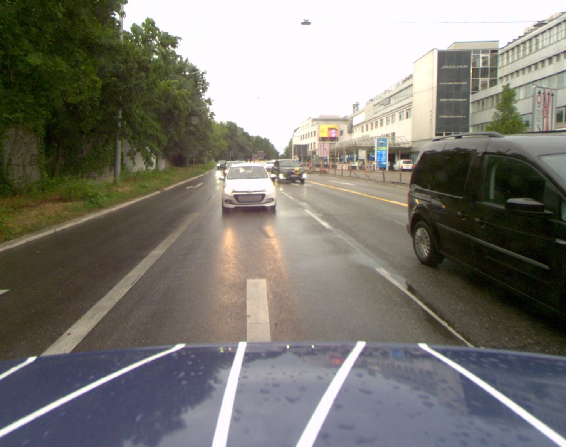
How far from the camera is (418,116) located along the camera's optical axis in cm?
6056

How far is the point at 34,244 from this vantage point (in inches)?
285

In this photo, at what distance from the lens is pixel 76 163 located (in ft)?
55.0

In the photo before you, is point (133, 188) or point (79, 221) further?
point (133, 188)

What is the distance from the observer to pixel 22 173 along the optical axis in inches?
473

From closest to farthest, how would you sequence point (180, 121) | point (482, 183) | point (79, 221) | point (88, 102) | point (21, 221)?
point (482, 183)
point (21, 221)
point (79, 221)
point (88, 102)
point (180, 121)

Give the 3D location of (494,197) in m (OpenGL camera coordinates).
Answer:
(2.15, 0.30, -3.90)

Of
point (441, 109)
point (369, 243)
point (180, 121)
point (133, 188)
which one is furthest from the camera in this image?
point (441, 109)

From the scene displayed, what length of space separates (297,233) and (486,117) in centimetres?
5322

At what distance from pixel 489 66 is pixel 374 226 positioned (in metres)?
57.9

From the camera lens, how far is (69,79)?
823 cm

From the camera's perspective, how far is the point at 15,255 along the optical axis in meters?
6.60

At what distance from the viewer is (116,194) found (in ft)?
45.4

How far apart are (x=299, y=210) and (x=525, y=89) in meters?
45.2

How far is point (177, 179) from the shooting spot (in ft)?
86.8

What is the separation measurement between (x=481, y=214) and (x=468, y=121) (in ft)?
194

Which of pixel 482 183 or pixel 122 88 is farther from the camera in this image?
pixel 122 88

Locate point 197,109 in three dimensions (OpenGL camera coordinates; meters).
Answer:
(-8.63, 11.41, -33.19)

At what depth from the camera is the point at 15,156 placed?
38.7 feet

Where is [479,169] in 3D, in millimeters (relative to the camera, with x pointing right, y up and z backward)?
(2137, 626, -4109)

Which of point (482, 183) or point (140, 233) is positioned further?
point (140, 233)

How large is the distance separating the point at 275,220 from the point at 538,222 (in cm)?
714

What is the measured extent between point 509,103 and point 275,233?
42414mm
